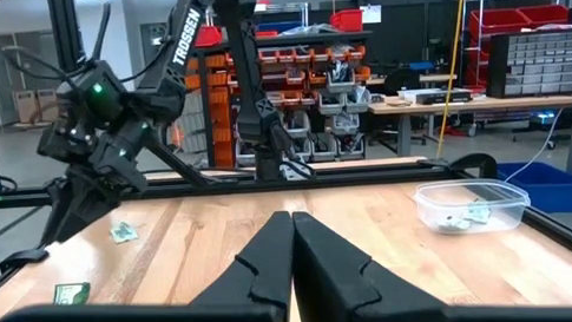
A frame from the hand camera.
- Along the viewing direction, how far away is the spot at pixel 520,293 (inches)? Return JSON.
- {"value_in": 16.5}
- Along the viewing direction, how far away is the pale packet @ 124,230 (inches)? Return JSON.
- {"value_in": 23.6}
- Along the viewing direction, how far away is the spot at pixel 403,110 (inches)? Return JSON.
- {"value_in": 85.4}
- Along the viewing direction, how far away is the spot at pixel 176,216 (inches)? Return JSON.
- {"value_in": 25.8}
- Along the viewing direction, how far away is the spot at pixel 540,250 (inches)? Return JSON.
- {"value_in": 19.7}
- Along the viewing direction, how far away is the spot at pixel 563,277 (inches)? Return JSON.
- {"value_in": 17.5}
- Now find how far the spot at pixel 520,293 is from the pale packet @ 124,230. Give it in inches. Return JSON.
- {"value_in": 21.2}
